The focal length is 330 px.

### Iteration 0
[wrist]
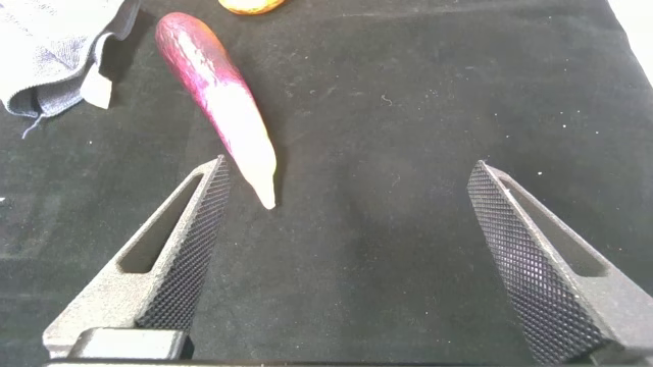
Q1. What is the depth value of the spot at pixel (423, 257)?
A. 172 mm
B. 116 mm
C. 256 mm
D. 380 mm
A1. C

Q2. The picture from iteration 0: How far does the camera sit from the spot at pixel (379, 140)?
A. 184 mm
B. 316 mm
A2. B


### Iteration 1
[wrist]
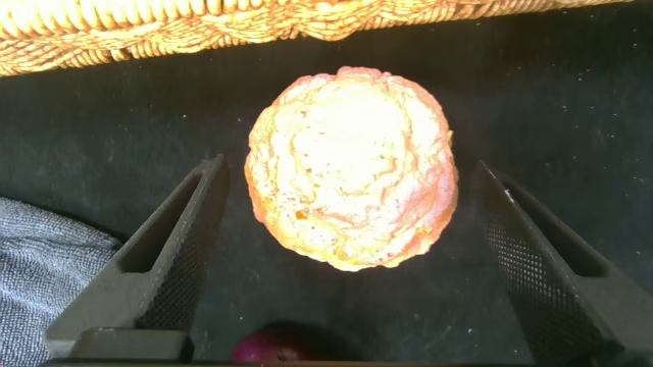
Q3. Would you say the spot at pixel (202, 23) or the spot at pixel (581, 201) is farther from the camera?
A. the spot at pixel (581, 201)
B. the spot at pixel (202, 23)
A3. A


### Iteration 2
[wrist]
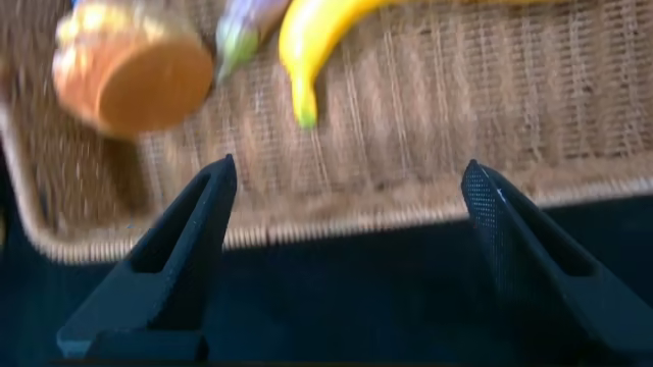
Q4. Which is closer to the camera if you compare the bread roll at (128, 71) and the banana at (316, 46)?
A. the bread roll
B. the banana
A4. A

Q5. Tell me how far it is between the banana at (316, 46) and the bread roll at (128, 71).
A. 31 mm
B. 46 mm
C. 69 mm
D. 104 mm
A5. D

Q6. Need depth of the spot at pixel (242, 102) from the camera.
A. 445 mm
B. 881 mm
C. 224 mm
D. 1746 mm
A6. C

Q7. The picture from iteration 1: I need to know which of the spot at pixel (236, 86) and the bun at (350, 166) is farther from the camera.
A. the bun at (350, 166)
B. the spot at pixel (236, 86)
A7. B

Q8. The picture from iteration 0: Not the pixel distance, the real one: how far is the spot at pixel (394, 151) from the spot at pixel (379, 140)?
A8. 19 mm.

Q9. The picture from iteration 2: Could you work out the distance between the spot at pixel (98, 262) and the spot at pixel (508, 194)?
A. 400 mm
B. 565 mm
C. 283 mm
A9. C

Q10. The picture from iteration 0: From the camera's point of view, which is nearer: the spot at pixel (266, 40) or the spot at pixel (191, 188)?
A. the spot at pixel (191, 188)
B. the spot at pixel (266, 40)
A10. A

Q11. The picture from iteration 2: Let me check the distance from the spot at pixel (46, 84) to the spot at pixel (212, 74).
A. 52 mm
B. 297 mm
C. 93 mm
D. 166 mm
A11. C

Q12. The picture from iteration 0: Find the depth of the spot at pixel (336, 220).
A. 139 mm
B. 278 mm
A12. B

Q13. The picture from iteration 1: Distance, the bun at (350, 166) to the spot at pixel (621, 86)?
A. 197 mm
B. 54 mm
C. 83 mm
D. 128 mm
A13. D

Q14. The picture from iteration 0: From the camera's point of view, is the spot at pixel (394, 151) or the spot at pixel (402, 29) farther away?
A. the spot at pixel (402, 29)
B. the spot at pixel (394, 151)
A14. A

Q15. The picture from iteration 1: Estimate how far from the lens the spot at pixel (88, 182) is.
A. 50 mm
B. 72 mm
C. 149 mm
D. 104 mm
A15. C

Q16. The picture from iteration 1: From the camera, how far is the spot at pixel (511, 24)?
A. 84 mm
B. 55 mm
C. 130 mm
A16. C

